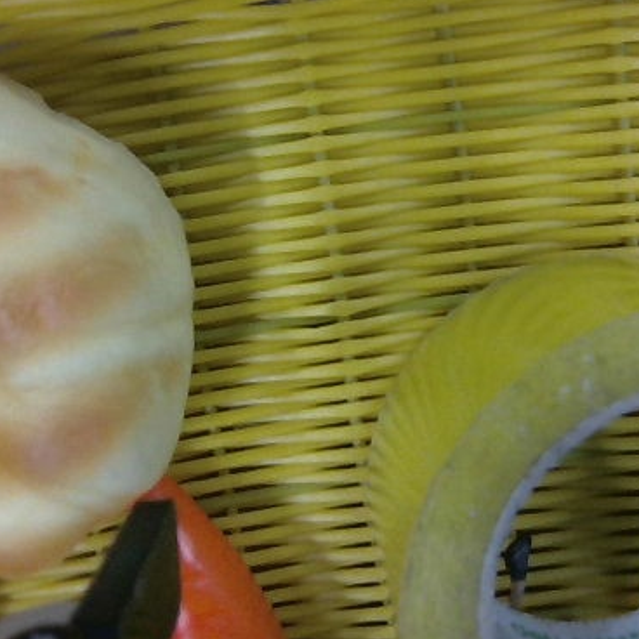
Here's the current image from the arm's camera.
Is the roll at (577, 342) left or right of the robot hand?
Right
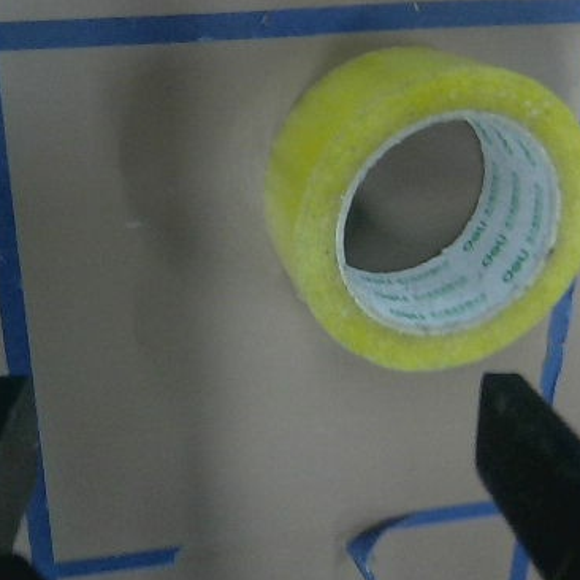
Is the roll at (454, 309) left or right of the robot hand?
Right
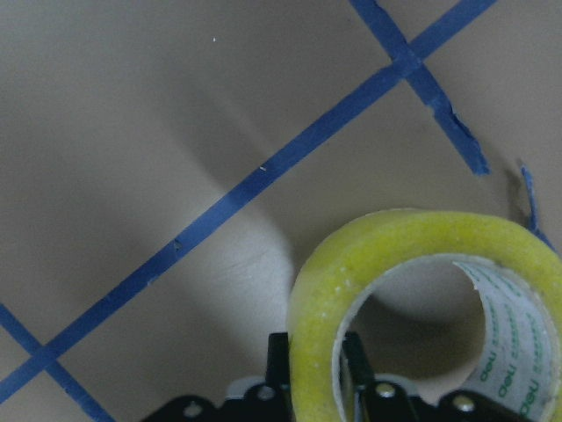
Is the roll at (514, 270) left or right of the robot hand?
Right
